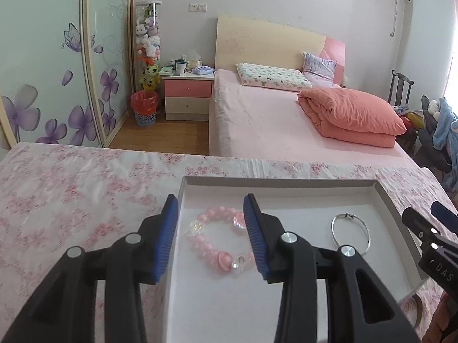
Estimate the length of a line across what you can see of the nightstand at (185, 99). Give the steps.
True size ≈ 46.0 cm
Endpoints: (185, 120), (187, 72)
Size in the image = √((187 − 185)² + (120 − 72)²) = 48 px
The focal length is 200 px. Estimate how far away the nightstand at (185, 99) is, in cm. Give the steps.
Depth = focal length × true size ÷ size in the image = 200 × 46.0 ÷ 48 = 191.7 cm
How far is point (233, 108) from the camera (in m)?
1.251
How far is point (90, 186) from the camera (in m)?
0.266
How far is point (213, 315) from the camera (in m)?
0.144
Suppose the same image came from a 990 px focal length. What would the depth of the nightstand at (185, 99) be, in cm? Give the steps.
Depth = focal length × true size ÷ size in the image = 990 × 46.0 ÷ 48 = 948.8 cm
